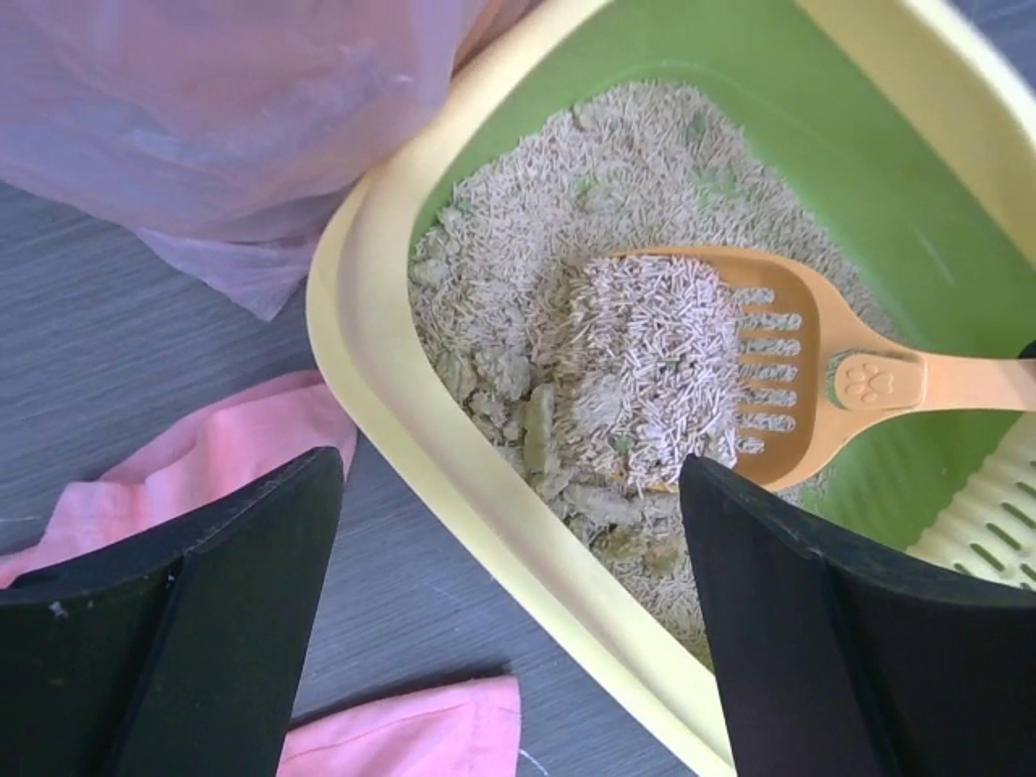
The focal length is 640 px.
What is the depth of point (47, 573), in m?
0.074
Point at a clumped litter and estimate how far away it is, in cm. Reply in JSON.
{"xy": [591, 379], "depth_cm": 29.1}
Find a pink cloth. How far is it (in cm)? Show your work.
Position in the image: (447, 732)
Endpoints: (305, 726), (518, 726)
Size in pixels = 518 − 305 = 213 px
Actual size ≈ 10.9 cm
Distance = focal length × actual size / size in pixels = 640 × 10.9 / 213 = 32.8 cm
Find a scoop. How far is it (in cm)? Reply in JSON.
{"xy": [879, 384], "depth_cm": 22.3}
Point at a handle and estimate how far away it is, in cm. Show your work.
Position in the image: (923, 381)
Endpoints: (934, 355), (934, 410)
Size in pixels = 410 − 355 = 55 px
Actual size ≈ 1.9 cm
Distance = focal length × actual size / size in pixels = 640 × 1.9 / 55 = 22.1 cm
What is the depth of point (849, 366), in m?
0.229
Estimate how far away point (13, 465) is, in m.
0.315
